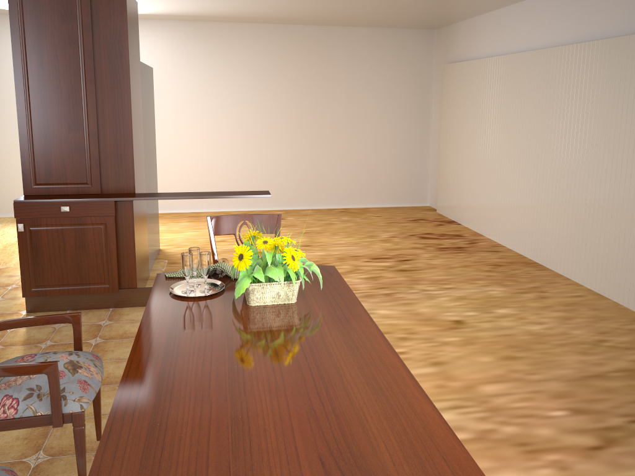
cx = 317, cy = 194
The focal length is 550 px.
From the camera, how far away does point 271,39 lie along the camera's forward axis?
713 centimetres

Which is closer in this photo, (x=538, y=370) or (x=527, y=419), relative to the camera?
(x=527, y=419)

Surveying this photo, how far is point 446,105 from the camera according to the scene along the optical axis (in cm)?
704

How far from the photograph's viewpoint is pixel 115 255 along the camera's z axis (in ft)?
12.3

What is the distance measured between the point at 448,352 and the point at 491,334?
42 cm

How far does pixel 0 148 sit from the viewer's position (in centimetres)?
676

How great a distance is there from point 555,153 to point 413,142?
3034 mm

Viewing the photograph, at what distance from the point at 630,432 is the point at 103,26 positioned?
3792mm

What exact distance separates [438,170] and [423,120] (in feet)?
2.45

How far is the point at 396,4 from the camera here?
5.63 metres

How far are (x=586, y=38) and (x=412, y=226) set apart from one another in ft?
9.38

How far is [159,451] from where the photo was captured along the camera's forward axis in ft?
3.59

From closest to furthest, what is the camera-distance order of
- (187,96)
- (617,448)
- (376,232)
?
(617,448) < (376,232) < (187,96)

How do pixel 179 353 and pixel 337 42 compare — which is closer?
pixel 179 353

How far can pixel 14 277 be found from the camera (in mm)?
4494

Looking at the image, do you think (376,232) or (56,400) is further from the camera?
(376,232)

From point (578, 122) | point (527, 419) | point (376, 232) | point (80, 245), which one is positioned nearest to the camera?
point (527, 419)

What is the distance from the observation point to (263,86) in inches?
284

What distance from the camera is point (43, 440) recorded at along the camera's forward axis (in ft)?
7.72

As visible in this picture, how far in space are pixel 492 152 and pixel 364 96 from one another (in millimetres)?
2196

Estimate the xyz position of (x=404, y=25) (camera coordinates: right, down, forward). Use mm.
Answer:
(1131, -2203, 7166)

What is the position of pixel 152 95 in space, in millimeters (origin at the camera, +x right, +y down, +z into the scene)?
(-1534, -917, 5106)

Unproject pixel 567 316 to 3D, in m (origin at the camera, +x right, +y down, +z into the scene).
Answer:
(1.74, 0.85, 3.82)
